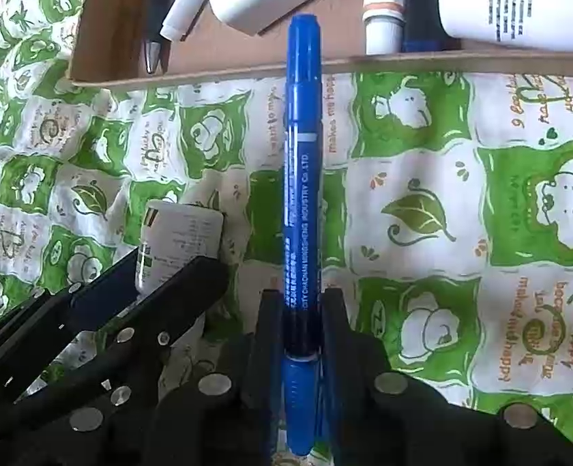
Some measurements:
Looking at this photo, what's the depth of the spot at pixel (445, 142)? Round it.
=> 13 centimeters.
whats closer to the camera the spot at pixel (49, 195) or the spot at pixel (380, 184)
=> The spot at pixel (380, 184).
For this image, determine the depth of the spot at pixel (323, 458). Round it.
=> 14 centimeters.
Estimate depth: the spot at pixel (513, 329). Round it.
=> 11 centimeters.
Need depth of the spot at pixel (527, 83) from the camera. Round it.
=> 11 centimeters.
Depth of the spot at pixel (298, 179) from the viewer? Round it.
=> 10 centimeters.
